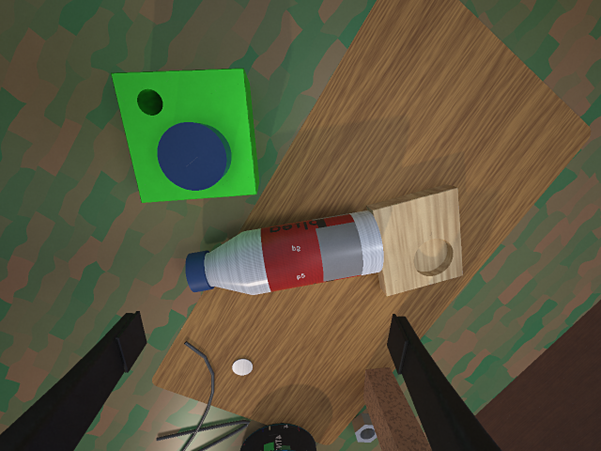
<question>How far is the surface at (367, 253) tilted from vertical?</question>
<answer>About 84°.</answer>
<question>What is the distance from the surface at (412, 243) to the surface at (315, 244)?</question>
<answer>About 9cm.</answer>
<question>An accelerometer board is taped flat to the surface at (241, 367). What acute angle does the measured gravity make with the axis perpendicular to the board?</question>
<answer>About 0°.</answer>
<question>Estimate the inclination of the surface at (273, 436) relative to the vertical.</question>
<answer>About 0°.</answer>
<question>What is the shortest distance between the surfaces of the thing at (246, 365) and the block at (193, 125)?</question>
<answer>About 17cm.</answer>
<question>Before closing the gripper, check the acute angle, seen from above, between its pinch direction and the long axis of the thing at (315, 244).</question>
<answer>About 10°.</answer>
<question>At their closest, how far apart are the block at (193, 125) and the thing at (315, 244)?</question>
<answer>About 3cm.</answer>
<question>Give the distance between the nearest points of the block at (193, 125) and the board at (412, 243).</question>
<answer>About 9cm.</answer>
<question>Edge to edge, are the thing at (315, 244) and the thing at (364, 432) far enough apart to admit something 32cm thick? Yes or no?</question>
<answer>No.</answer>
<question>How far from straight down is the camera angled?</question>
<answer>About 19°.</answer>
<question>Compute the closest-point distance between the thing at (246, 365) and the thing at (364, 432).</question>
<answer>About 14cm.</answer>
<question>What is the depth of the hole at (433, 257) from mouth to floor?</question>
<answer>About 1cm.</answer>
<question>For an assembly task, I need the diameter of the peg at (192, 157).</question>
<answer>About 3cm.</answer>
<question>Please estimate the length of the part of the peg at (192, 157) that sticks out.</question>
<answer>About 2cm.</answer>
